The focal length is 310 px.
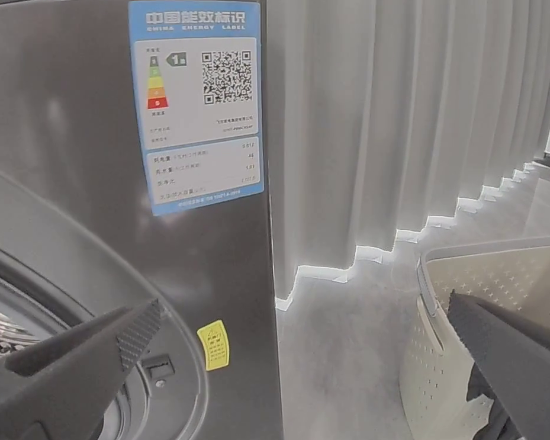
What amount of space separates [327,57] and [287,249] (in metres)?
0.504

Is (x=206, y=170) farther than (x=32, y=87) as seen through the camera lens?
Yes

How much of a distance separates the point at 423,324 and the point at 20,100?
54.4cm

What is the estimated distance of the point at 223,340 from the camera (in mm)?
235

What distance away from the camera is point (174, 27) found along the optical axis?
0.122 metres

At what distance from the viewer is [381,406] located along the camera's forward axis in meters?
0.619

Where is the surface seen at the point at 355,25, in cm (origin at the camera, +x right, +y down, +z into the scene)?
(18.9, -45.0, 60.8)

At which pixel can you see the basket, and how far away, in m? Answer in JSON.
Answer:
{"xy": [515, 275], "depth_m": 0.549}

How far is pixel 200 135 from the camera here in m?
0.154

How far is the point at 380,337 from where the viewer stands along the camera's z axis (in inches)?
30.84

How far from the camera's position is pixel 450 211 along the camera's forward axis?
1.189 metres

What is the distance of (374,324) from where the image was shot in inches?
32.40

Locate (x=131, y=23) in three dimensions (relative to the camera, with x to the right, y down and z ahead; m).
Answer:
(-0.067, -0.085, 0.113)

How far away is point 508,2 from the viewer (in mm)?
811

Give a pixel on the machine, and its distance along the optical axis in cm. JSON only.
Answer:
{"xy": [25, 82], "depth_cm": 10.7}

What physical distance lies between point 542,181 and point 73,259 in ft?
7.183

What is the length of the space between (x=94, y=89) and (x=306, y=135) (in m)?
0.694

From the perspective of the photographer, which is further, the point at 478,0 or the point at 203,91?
the point at 478,0

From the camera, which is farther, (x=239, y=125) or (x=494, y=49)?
(x=494, y=49)
